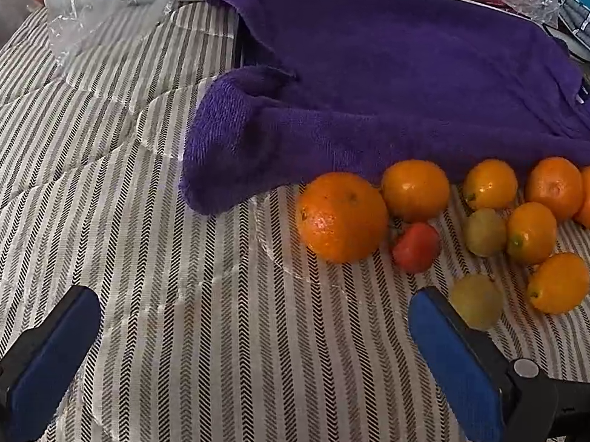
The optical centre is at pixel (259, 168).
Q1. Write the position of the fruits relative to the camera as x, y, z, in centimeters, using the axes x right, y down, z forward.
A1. (10.9, 2.0, 16.3)

